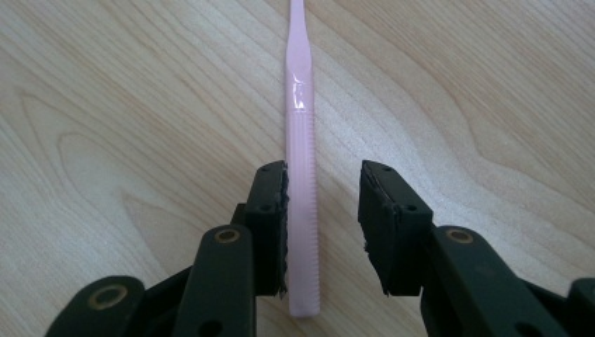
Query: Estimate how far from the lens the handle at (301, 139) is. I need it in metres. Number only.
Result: 0.134
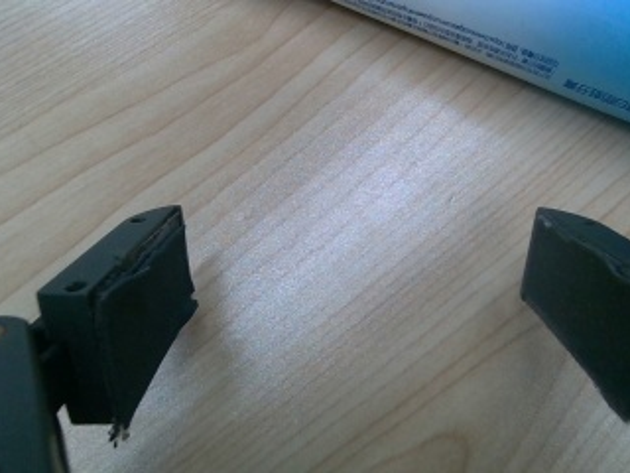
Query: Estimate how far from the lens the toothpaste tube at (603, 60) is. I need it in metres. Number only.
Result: 0.107
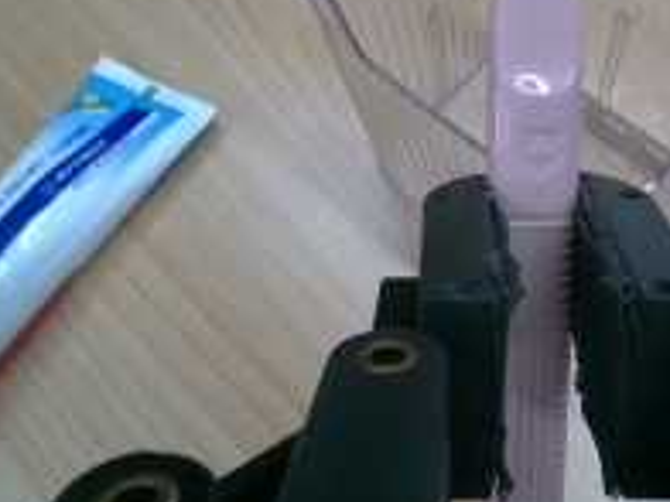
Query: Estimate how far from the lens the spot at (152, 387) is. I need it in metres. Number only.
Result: 0.270
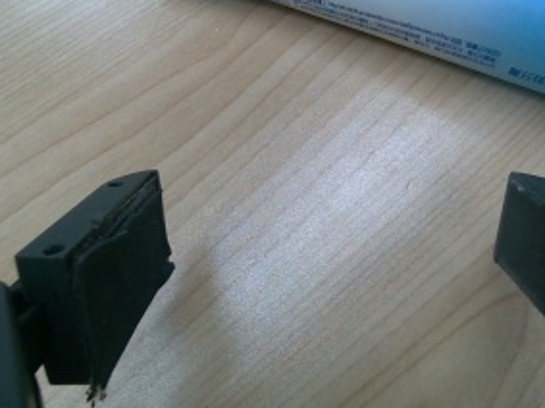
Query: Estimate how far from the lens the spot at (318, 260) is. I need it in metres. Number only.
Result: 0.116
